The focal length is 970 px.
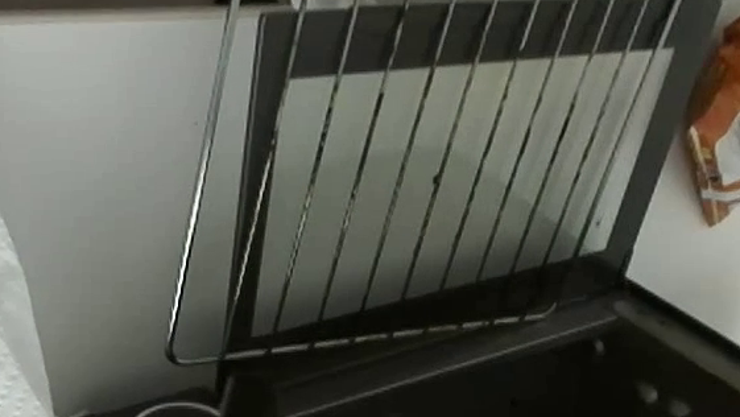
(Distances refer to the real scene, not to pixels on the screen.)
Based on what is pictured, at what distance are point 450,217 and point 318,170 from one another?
9.2 cm

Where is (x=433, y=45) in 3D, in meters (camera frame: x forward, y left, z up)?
(0.409, -0.026, 0.067)

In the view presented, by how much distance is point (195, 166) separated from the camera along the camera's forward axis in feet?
1.39

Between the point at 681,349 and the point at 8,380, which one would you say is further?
the point at 681,349

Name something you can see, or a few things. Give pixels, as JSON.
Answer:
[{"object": "lowered glass door", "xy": [641, 166]}, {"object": "wire rack", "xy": [437, 181]}]

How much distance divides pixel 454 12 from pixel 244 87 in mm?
95

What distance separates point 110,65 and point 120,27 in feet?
0.05

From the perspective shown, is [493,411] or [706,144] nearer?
[493,411]

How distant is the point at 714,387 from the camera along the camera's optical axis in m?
0.53

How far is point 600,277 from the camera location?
0.57 meters

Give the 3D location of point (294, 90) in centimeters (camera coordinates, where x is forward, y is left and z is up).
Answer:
(37.8, 2.9, 4.5)

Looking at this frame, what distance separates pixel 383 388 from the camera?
46.2 centimetres

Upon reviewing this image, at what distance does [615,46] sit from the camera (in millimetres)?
479

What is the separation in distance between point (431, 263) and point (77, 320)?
17.3cm

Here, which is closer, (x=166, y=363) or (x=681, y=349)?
(x=166, y=363)

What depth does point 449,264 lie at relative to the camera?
1.609 feet

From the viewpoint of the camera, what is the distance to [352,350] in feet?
1.55

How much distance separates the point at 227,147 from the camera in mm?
430
